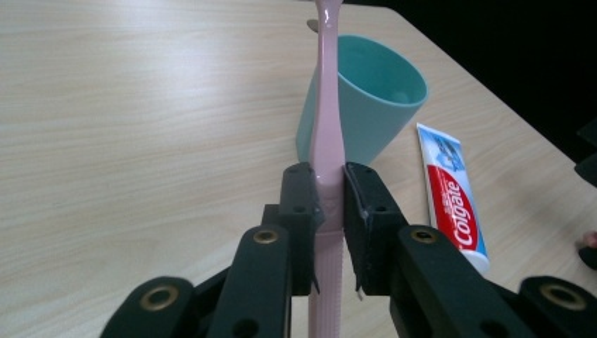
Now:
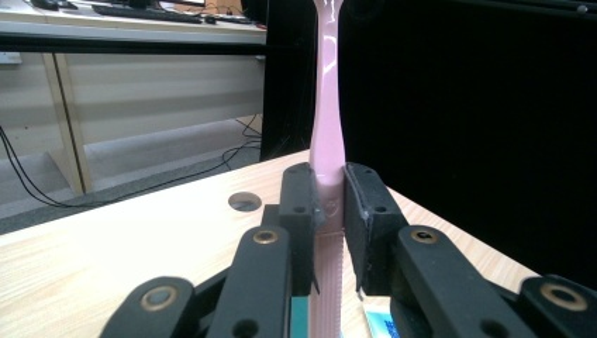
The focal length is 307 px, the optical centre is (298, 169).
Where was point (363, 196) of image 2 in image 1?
on the gripper
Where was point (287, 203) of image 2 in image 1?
on the gripper
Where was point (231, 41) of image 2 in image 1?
out of view
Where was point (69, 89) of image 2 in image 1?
out of view
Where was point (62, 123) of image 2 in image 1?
out of view
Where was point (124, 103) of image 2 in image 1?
out of view
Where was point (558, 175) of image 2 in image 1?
out of view
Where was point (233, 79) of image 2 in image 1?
out of view
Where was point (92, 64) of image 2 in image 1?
out of view
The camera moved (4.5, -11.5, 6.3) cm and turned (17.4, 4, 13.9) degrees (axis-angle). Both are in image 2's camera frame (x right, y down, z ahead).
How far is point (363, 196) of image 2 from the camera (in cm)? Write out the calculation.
In image 1: it moves with the camera, so can't triangulate
Estimated depth ≈ 7.8 cm
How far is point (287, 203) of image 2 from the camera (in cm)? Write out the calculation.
In image 1: it moves with the camera, so can't triangulate
Estimated depth ≈ 7.7 cm
